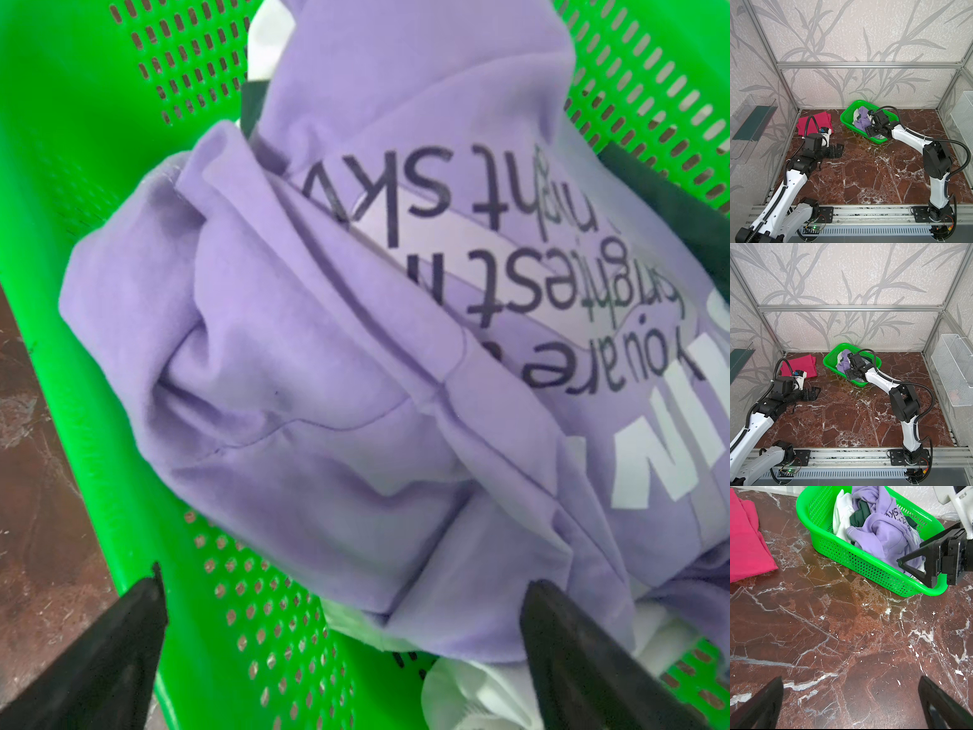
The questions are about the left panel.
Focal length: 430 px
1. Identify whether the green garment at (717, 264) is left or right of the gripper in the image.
right
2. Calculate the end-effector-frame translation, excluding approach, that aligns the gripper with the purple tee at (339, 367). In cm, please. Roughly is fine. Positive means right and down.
0, -4
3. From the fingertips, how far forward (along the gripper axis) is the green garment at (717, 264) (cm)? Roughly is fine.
11
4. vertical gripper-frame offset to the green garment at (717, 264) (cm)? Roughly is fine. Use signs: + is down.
-4
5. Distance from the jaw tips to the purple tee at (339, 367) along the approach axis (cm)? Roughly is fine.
2
